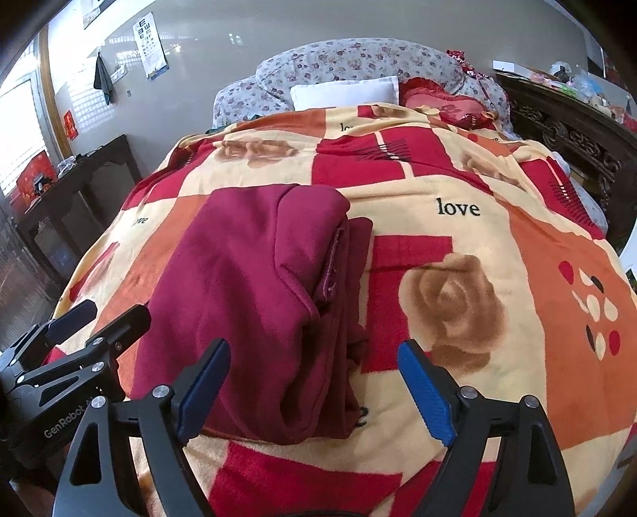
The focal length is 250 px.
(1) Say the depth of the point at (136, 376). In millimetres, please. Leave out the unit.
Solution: 147
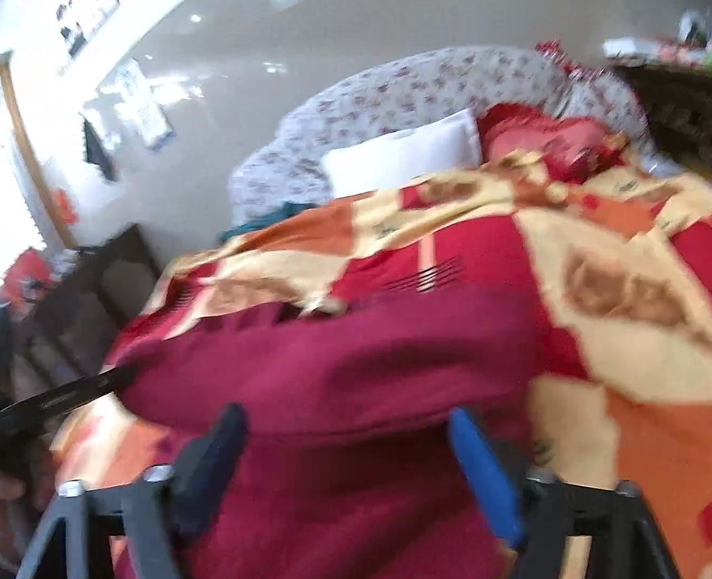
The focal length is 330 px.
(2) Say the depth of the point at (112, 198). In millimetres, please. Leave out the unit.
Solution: 1532
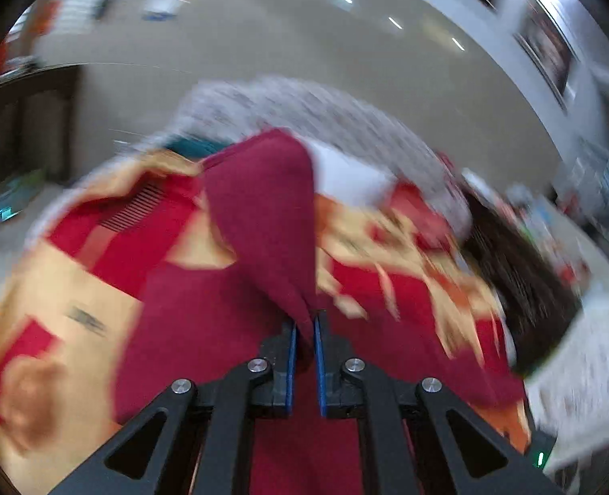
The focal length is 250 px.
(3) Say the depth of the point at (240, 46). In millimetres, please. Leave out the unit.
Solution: 796
